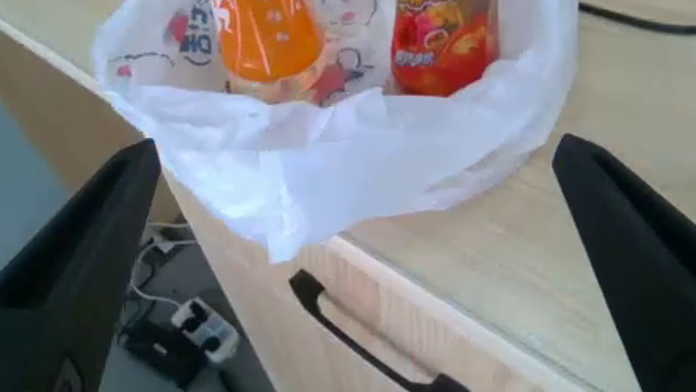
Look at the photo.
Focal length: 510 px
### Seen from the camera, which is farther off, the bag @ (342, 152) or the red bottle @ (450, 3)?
red bottle

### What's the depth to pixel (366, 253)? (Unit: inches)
10.0

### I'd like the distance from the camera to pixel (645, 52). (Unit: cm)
33.4

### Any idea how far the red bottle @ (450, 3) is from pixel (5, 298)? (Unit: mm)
238

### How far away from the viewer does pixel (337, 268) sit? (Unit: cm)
30.2

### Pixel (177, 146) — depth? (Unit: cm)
23.1

